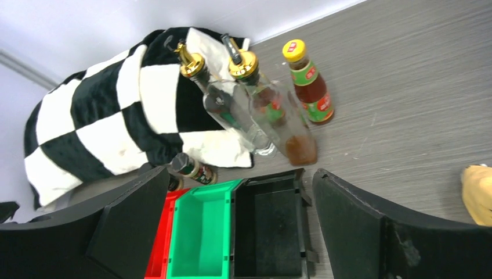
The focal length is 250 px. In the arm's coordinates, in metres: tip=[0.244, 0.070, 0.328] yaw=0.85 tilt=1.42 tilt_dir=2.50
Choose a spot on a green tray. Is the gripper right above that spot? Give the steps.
Green tray: pixel (200, 236)
Where the gripper would land: (333, 245)
Gap right in the image ≈ -0.254 m
Gap up in the image ≈ 0.033 m
Image right, in the arm's axes = (cos(yaw), sin(yaw)) = (cos(0.85), sin(0.85)) = (0.660, 0.751)
Image up, in the arm's axes = (-sin(yaw), cos(yaw)) = (-0.751, 0.660)
Move = gap right × image right + gap up × image up = -0.254 × (0.660, 0.751) + 0.033 × (-0.751, 0.660) = (-0.192, -0.169) m
Goal = tip + move = (0.244, 0.070) + (-0.192, -0.169) = (0.052, -0.099) m
Distance to move = √((-0.192)² + (-0.169)²) = 0.256 m
Lined up (within 0.02 m)? 0.256 ≥ 0.02, so no
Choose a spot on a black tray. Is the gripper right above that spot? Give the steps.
Black tray: pixel (272, 254)
Where the gripper would land: (333, 245)
Gap right in the image ≈ -0.104 m
Gap up in the image ≈ -0.007 m
Image right, in the arm's axes = (cos(yaw), sin(yaw)) = (cos(0.85), sin(0.85)) = (0.660, 0.751)
Image up, in the arm's axes = (-sin(yaw), cos(yaw)) = (-0.751, 0.660)
Move = gap right × image right + gap up × image up = -0.104 × (0.660, 0.751) + (-0.007) × (-0.751, 0.660) = (-0.063, -0.083) m
Goal = tip + move = (0.244, 0.070) + (-0.063, -0.083) = (0.181, -0.013) m
Distance to move = √((-0.063)² + (-0.083)²) = 0.104 m
Lined up (within 0.02 m)? 0.104 ≥ 0.02, so no
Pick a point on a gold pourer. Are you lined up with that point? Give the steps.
Gold pourer: pixel (192, 60)
Where the gripper would land: (333, 245)
Gap right in the image ≈ -0.094 m
Gap up in the image ≈ 0.193 m
Image right, in the arm's axes = (cos(yaw), sin(yaw)) = (cos(0.85), sin(0.85)) = (0.660, 0.751)
Image up, in the arm's axes = (-sin(yaw), cos(yaw)) = (-0.751, 0.660)
Move = gap right × image right + gap up × image up = -0.094 × (0.660, 0.751) + 0.193 × (-0.751, 0.660) = (-0.207, 0.057) m
Goal = tip + move = (0.244, 0.070) + (-0.207, 0.057) = (0.037, 0.127) m
Distance to move = √((-0.207)² + 0.057²) = 0.215 m
Lined up (within 0.02 m)? 0.215 ≥ 0.02, so no
